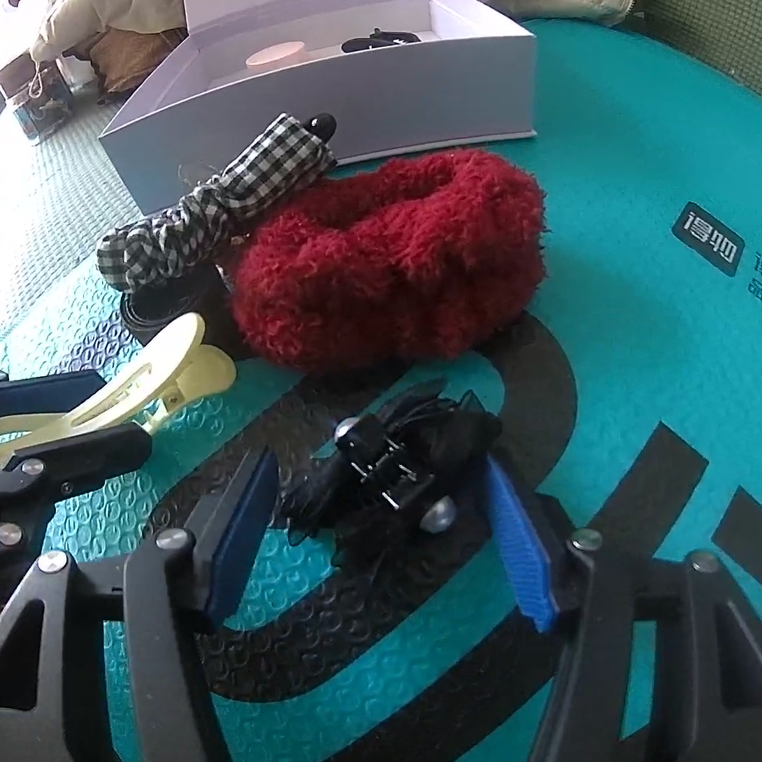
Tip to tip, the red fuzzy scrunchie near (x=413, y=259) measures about 0.10 meters.
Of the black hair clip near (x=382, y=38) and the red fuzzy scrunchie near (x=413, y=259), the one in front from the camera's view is the red fuzzy scrunchie.
